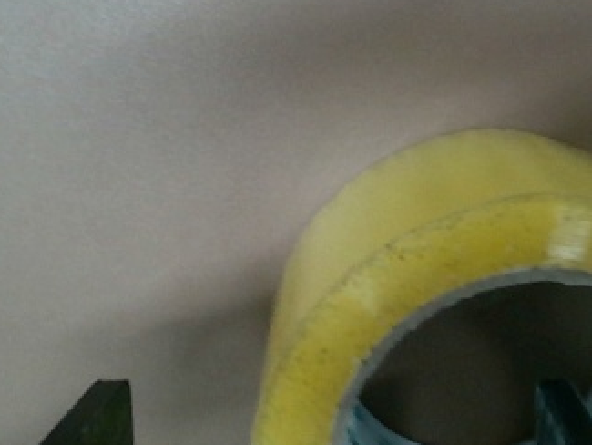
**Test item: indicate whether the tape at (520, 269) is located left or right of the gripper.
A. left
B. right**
B

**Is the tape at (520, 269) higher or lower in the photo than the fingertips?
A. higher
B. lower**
A

